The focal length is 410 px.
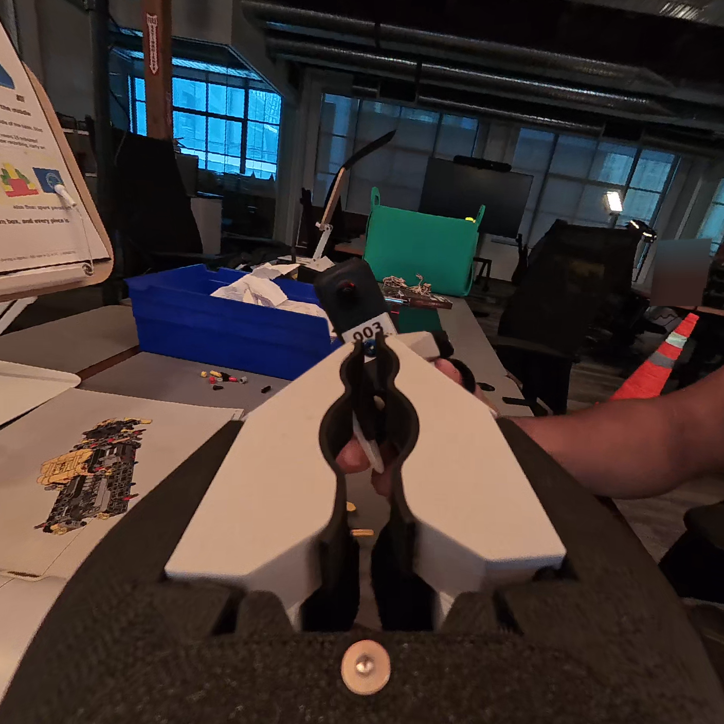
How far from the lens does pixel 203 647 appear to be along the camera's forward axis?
0.166ft

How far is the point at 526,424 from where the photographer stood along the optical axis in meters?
0.395

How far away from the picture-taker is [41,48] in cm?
418.3

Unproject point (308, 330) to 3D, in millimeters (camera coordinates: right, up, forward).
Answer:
(-69, 38, 553)

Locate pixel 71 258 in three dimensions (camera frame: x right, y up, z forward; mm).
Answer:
(-298, 103, 444)

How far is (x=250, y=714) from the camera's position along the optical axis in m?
0.044

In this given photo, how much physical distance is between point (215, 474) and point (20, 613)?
0.674 ft

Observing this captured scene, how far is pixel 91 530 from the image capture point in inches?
11.45

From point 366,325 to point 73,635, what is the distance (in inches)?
10.75

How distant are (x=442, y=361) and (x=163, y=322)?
0.466m

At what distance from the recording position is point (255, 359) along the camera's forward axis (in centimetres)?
58.5

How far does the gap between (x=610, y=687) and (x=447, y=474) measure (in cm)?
4.0

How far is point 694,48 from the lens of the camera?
13.954ft

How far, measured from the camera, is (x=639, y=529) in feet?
4.885

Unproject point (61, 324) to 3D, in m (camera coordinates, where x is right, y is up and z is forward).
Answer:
(-0.467, 0.053, 0.668)

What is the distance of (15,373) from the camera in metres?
0.488
